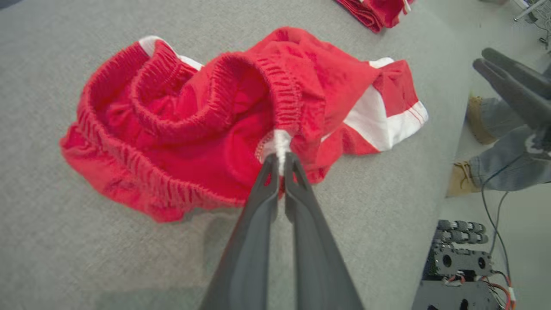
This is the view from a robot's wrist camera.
1. Identify whichever of the spot at pixel <154, 204> and the spot at pixel <332, 293> lies farther from the camera.
the spot at pixel <154, 204>
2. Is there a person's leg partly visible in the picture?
Yes, part of a person's leg can be seen at the right side.
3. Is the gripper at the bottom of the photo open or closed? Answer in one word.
Closed
4. please estimate depth for the waistband at <279, 86>
Use millimeters. A rough figure will do.
102 mm
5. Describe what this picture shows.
A dark two-fingered gripper pinches a crumpled red and white garment on a grey surface, with another robot arm and part of a person visible at the right.
6. Give the depth of the spot at pixel <147, 106> relative to the camera. Use millimeters. A rough figure will do.
128 mm
7. What is the distance between the camera and the spot at pixel <343, 172> in millimeters? A rough figure will do.
190 mm
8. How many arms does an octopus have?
Eight arms
